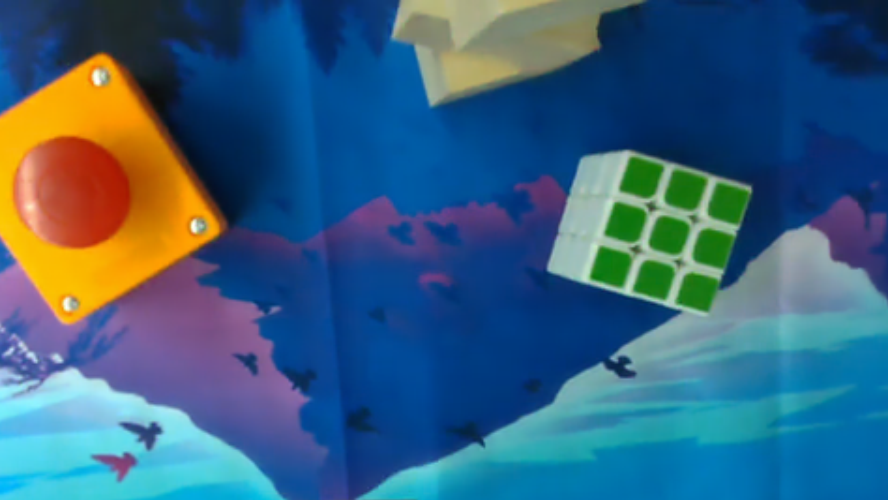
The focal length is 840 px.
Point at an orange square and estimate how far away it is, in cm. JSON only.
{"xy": [92, 105], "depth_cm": 31.3}
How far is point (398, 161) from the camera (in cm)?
38.5
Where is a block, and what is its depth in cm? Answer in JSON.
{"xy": [654, 212], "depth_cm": 33.9}
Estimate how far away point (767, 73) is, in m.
0.386
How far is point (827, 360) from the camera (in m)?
0.410
